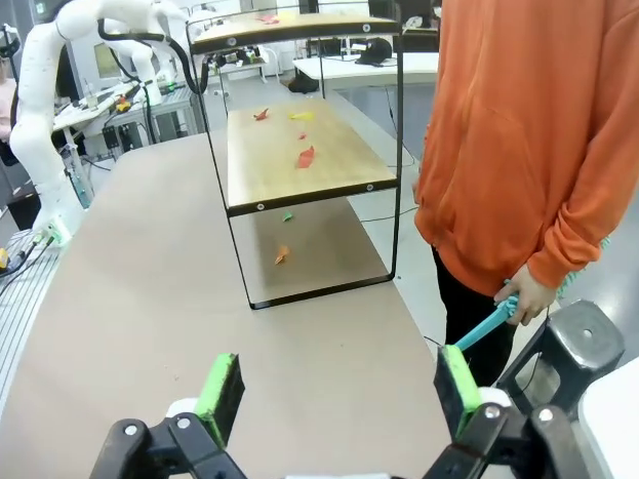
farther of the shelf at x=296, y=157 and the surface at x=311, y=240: The surface at x=311, y=240
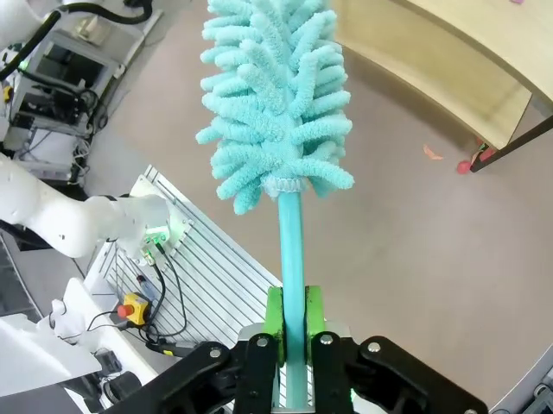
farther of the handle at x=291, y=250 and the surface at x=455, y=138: The surface at x=455, y=138
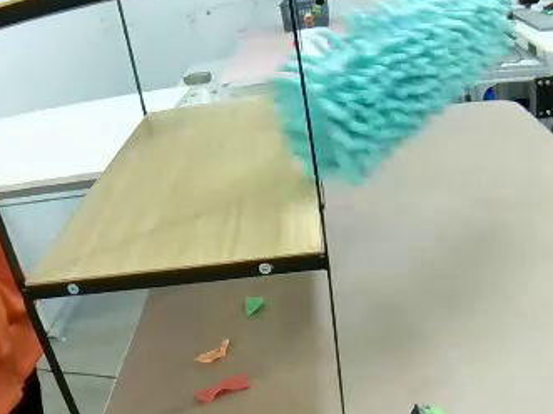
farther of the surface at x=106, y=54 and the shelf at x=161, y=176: The surface at x=106, y=54
